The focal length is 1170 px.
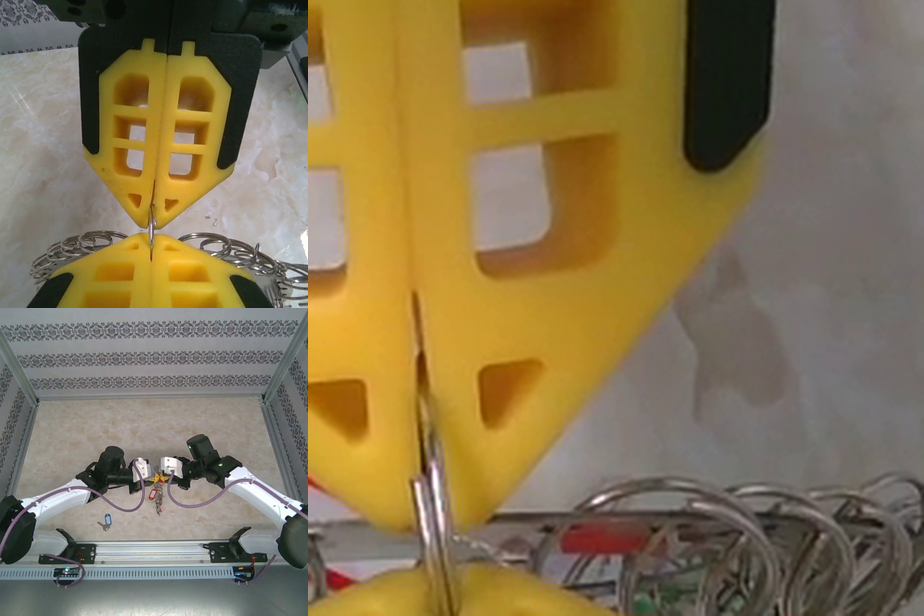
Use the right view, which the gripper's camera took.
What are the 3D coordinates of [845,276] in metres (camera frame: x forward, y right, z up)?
(0.315, 0.059, 0.009)

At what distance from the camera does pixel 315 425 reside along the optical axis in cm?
8.6

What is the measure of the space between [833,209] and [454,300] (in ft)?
0.81

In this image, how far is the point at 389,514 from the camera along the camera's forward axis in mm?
91

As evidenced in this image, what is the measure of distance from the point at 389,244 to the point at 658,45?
23mm

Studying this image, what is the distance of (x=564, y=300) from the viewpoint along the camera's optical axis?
87 millimetres

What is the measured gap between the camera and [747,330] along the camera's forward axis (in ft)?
0.99

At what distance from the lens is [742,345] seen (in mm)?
299

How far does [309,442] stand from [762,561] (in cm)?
6.6

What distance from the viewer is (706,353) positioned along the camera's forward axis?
295 mm

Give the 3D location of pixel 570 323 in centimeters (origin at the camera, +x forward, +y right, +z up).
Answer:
(8.8, -0.4, -0.1)

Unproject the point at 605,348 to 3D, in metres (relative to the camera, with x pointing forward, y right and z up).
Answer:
(0.090, -0.001, -0.003)

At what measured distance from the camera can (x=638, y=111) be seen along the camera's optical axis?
82 millimetres

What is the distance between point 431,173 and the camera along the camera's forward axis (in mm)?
80

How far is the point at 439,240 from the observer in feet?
0.27

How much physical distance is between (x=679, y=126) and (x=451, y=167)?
1.6 centimetres

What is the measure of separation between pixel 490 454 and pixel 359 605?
15mm
